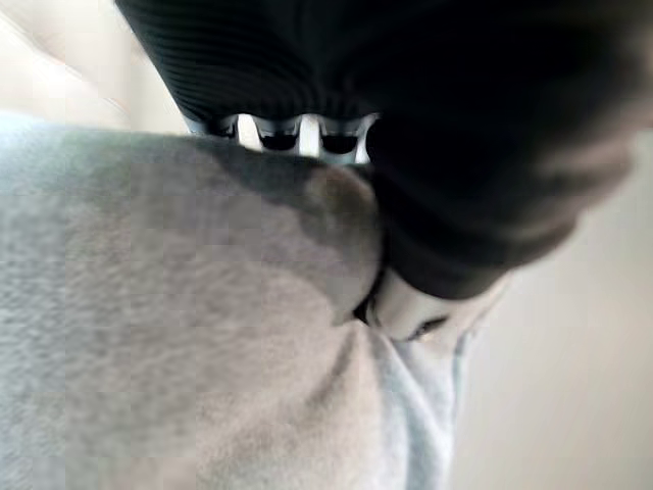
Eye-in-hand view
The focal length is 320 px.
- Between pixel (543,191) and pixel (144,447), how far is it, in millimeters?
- 96 millimeters
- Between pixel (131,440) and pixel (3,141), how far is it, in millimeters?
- 84 millimeters
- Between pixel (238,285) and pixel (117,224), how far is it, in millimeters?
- 35 millimeters
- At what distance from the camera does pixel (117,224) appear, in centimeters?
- 8.4 centimeters
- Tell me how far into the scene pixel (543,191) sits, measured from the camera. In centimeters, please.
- 5.5 centimeters
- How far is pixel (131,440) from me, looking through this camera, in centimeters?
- 7.1 centimeters
